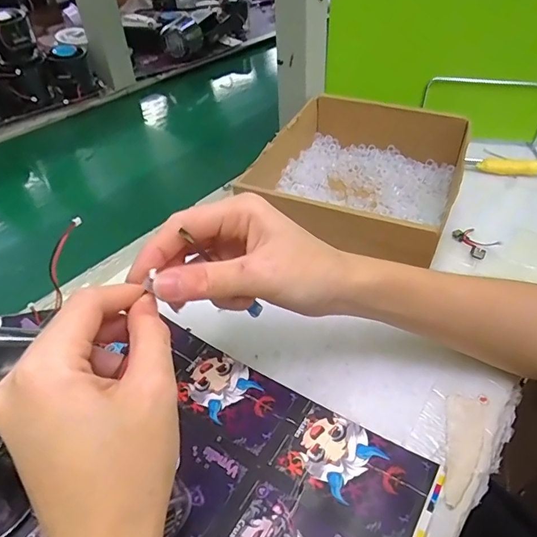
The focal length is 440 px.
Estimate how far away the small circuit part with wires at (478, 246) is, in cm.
41.5
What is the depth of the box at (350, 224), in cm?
43.4
